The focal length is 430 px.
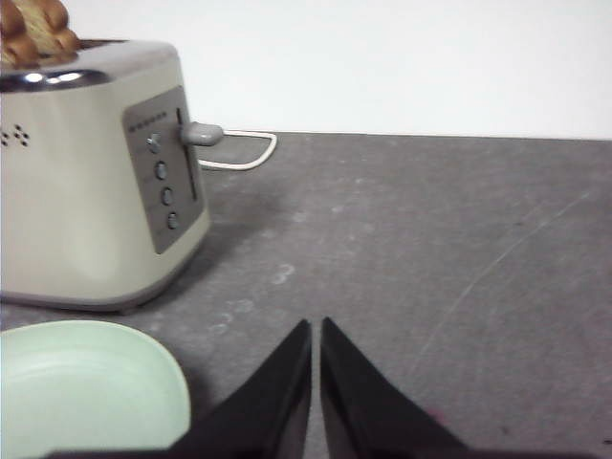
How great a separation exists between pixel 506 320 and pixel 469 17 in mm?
466

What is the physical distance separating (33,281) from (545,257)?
0.417 meters

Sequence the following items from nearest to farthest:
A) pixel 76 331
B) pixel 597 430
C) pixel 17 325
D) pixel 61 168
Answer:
pixel 597 430, pixel 61 168, pixel 76 331, pixel 17 325

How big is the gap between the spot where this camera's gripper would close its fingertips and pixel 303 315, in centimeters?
20.9

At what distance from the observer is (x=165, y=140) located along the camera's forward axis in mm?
320

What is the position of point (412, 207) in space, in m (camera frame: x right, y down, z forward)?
(0.111, -0.024, 0.483)

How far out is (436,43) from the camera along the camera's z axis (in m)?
0.627

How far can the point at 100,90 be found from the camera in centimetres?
25.8

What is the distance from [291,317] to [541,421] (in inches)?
6.79

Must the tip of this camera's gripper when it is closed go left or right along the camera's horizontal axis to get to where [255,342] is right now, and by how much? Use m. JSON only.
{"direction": "left", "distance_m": 0.042}

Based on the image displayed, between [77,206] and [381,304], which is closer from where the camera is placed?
[77,206]

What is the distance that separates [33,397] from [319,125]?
1.856 ft

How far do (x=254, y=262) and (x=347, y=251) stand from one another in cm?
8.7

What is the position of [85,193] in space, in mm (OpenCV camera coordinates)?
(-146, -22, 277)

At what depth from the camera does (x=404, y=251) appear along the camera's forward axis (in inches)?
15.81

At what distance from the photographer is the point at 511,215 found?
0.456 m

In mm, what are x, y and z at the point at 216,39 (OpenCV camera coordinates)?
(-153, -298, 683)

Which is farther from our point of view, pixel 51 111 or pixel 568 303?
pixel 568 303

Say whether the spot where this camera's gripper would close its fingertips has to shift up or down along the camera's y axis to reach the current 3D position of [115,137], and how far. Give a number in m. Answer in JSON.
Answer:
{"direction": "up", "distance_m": 0.087}

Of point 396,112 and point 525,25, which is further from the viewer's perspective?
point 396,112

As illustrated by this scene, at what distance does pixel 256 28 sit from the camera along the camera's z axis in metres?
0.662

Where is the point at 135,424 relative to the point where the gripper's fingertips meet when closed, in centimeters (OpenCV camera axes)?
(-10.3, 8.3, 12.5)

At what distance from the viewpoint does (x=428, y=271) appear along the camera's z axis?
1.227ft

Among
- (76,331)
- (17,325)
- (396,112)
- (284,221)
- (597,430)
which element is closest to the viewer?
(597,430)

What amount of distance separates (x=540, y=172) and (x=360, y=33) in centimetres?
32.1

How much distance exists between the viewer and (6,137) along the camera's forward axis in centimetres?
25.8

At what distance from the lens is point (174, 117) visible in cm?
32.7
